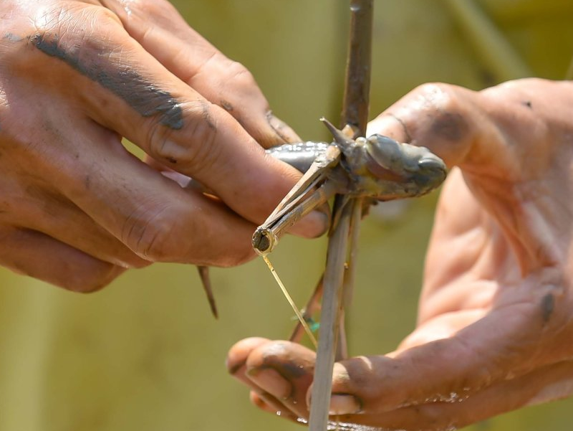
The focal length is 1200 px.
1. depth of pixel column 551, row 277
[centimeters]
It's roughly 40.3cm from the lens.
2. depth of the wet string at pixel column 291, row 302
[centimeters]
It's roughly 32.7cm from the lens.
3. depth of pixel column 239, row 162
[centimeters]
It's roughly 34.1cm from the lens.
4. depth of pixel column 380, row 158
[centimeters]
It's roughly 34.9cm from the lens.
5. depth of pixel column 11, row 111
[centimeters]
It's roughly 33.8cm from the lens.
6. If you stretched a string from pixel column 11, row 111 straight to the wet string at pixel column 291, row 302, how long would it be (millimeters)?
Looks like 96mm.
